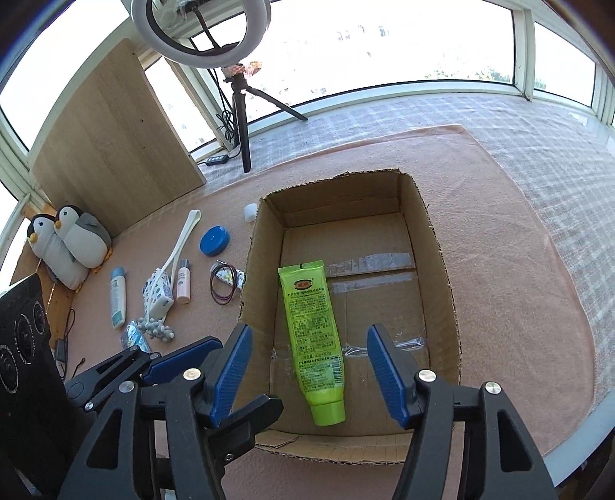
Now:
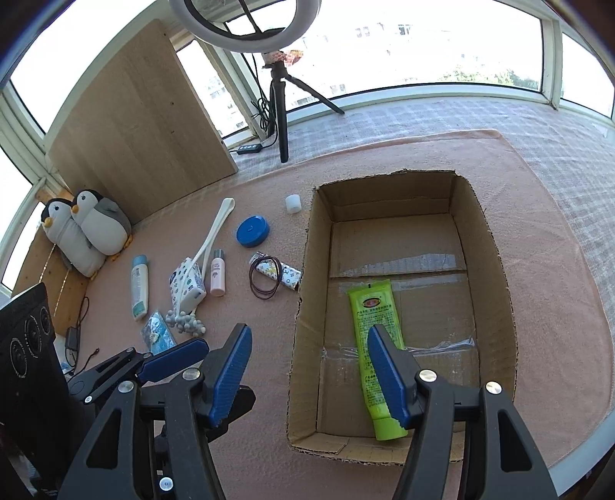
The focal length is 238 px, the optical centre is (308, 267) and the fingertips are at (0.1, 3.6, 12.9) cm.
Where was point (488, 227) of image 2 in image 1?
[430, 223]
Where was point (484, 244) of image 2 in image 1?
[427, 241]
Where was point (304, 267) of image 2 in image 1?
[247, 274]
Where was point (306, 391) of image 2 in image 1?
[252, 389]
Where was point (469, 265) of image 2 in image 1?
[418, 264]
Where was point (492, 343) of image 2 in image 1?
[439, 342]
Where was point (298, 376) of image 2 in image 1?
[249, 375]
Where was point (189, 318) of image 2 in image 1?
[157, 324]
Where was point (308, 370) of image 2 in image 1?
[255, 369]
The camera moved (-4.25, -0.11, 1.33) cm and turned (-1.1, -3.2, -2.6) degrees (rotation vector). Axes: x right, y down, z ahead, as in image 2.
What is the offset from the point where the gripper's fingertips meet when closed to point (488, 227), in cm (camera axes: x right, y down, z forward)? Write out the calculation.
Same point in image 1: (430, 223)
Lens distortion: too large to triangulate
Estimated depth ~ 16.5 cm
Right of the camera ~ 16.0 cm
Down from the camera ~ -3.5 cm
Offset = (right, down, depth) - fingertips = (16.0, -3.5, 16.5) - (0.1, 3.6, 12.9) = (15.9, -7.1, 3.6) cm
Between the fingers? no
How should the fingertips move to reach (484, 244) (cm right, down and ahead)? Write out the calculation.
Same point in image 1: (427, 241)
Lens distortion: too large to triangulate
Estimated depth ~ 17.3 cm
Right of the camera ~ 16.1 cm
Down from the camera ~ -2.0 cm
Offset = (right, down, depth) - fingertips = (16.1, -2.0, 17.3) - (0.1, 3.6, 12.9) = (16.0, -5.6, 4.4) cm
Between the fingers? no
